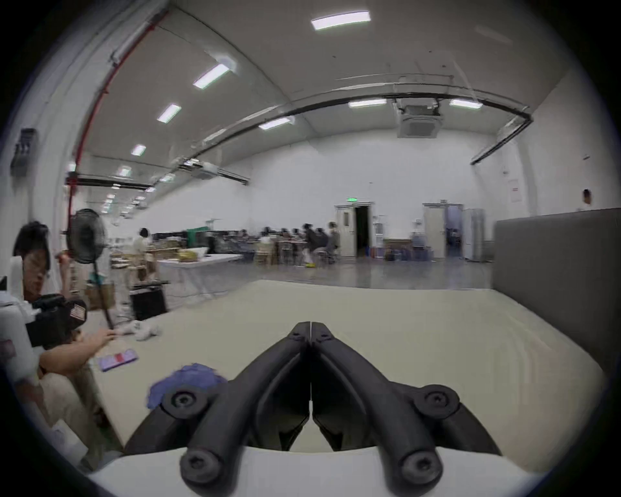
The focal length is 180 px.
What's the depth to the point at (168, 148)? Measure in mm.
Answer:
Looks like 5675 mm.
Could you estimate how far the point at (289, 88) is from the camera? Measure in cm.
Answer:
400.7 cm from the camera.
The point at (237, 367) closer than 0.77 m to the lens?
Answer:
yes
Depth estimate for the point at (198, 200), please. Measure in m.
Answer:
That's 10.212 m.
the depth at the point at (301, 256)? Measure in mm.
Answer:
It's 5458 mm away.
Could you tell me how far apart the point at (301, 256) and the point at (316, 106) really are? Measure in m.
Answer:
roughly 4.018 m
